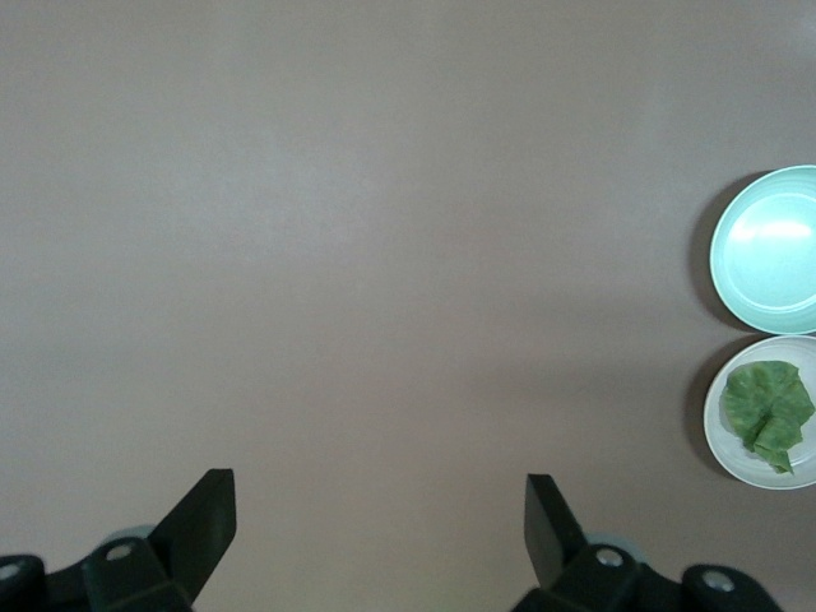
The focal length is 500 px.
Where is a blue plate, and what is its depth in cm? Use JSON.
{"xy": [763, 245], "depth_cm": 59.0}
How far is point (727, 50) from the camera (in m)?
0.572
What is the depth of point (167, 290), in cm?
64.2
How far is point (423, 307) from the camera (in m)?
0.631
